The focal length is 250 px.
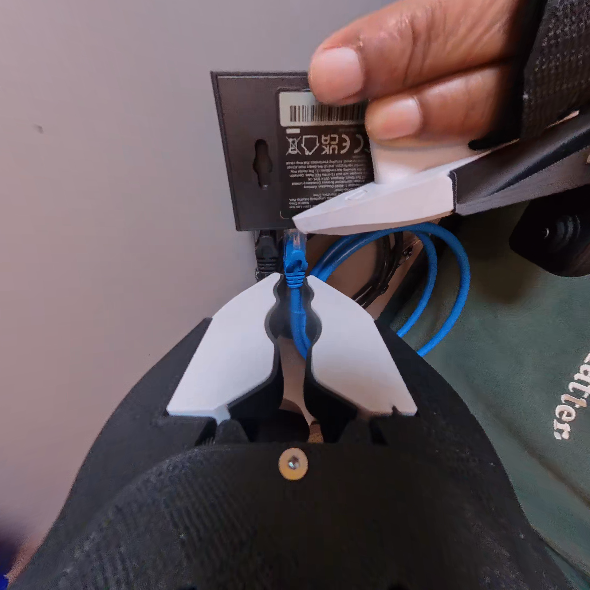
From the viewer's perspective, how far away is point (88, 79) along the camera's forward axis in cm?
8.7

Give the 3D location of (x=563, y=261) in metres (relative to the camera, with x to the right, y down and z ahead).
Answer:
(0.148, -0.018, 0.136)

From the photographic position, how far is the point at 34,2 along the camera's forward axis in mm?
75

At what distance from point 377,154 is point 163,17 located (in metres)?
0.090

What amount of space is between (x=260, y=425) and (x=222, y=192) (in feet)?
0.660

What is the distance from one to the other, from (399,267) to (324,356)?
177mm

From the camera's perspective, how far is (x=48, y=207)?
0.324 ft

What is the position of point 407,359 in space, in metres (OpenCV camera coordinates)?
(0.036, 0.021, 0.079)

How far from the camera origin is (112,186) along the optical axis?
0.344ft

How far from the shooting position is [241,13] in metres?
0.096

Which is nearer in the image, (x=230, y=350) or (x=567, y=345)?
(x=230, y=350)

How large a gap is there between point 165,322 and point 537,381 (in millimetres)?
269

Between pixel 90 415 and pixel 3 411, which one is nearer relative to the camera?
pixel 3 411

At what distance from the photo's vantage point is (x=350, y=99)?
0.236 ft

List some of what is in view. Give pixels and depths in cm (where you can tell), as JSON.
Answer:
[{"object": "green garment", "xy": [478, 399], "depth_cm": 21.1}, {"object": "black cord", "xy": [266, 252]}, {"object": "blue ethernet cord", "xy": [295, 306]}, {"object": "black switch", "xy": [252, 153], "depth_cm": 8.9}, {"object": "plain pale wall", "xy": [112, 159], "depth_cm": 10.1}]

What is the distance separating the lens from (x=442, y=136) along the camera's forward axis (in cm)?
7.5

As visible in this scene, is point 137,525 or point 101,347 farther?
point 101,347

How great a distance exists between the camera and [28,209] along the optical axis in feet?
0.317
